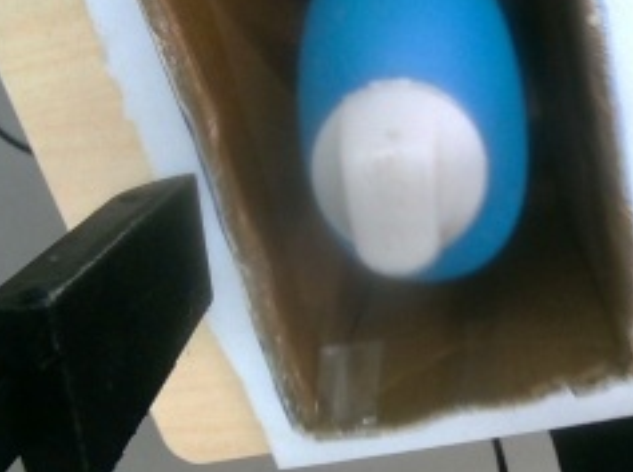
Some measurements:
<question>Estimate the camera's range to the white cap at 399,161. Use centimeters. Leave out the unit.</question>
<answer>9.8</answer>
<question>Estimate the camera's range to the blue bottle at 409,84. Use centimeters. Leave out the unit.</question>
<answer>10.8</answer>
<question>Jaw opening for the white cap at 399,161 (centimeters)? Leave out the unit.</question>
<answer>3.2</answer>
